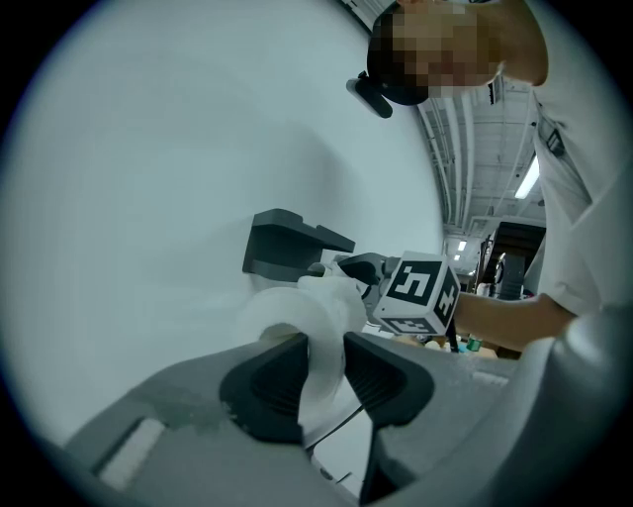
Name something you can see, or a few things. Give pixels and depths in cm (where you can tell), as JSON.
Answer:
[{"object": "toilet paper roll", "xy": [281, 318], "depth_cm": 10.4}, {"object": "white wall", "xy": [148, 149]}]

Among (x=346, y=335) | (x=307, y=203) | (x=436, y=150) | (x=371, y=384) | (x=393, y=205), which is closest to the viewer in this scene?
(x=371, y=384)

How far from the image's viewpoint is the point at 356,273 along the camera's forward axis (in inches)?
10.66

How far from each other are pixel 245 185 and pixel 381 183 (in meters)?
0.470

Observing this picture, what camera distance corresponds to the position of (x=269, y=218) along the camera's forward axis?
174 mm

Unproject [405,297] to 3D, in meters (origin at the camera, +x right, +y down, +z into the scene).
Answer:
(0.093, 0.045, 0.143)

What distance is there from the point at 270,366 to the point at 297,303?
48 mm

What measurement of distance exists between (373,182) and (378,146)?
0.531 ft

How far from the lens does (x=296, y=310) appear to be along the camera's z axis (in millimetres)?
103

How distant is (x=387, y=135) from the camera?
1.627ft

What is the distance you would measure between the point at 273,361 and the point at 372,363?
5.4 cm

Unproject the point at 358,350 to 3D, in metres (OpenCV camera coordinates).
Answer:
(0.026, 0.061, 0.085)

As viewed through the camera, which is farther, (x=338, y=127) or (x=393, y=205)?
(x=393, y=205)

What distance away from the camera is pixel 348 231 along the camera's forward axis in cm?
39.4

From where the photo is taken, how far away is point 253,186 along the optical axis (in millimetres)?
210

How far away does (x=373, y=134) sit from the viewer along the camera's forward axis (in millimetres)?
421

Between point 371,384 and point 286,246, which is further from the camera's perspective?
point 286,246

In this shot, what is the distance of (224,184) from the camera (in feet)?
0.591
